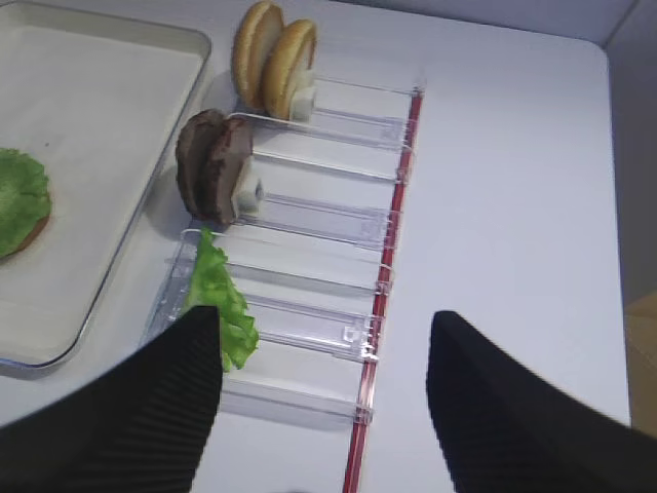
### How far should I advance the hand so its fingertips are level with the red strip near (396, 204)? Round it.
34 cm.

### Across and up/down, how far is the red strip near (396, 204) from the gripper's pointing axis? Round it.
Right 6 cm and down 8 cm.

